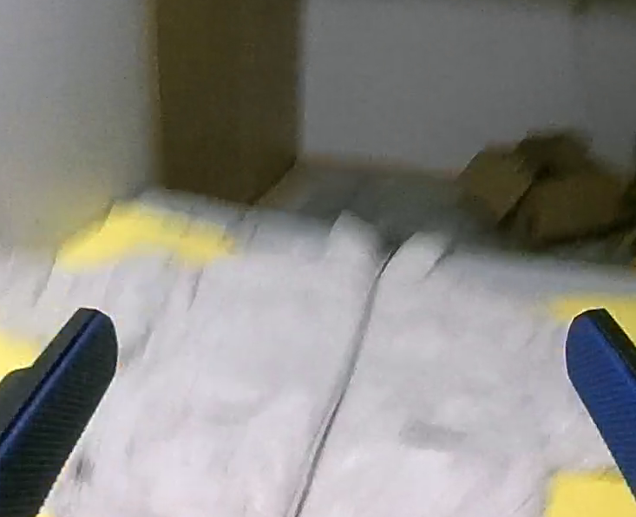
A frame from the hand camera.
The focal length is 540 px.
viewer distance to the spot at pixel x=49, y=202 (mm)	931
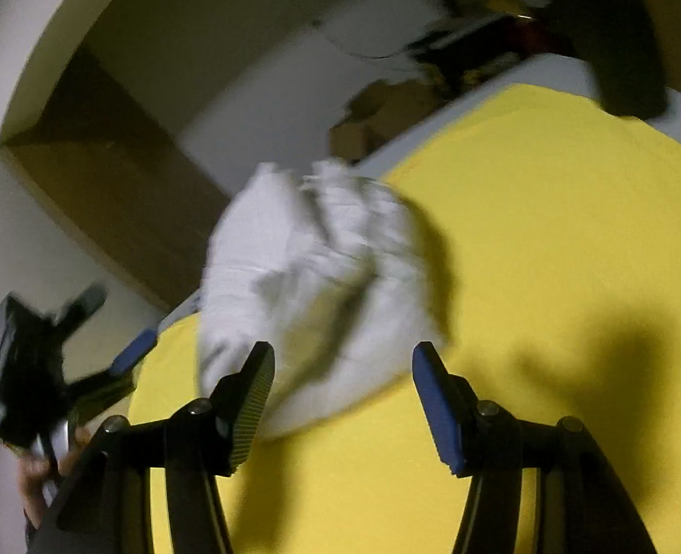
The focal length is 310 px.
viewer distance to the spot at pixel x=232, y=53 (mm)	1465
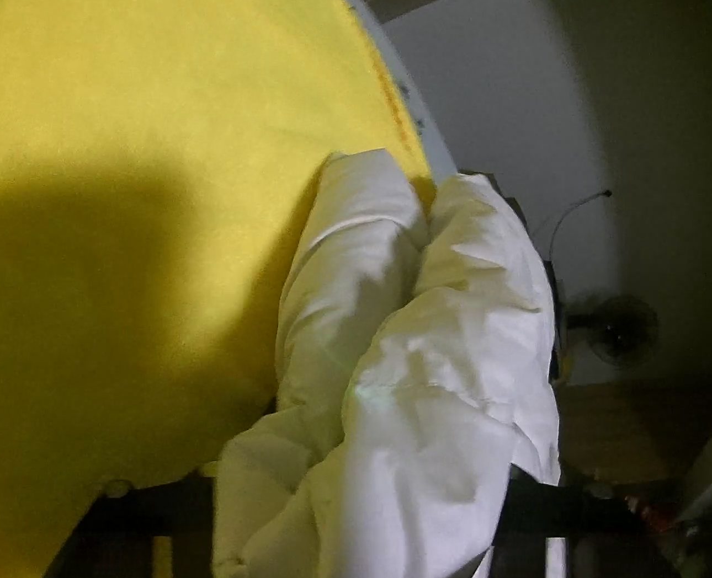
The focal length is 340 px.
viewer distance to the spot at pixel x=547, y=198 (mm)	1548
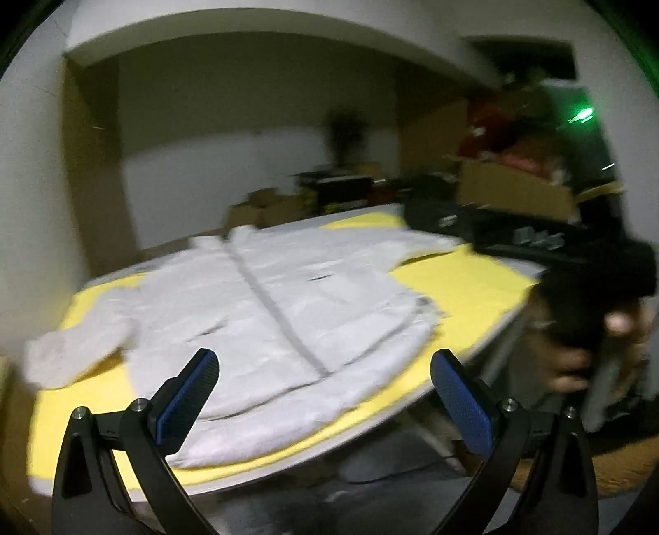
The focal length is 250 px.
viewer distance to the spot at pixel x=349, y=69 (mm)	1841
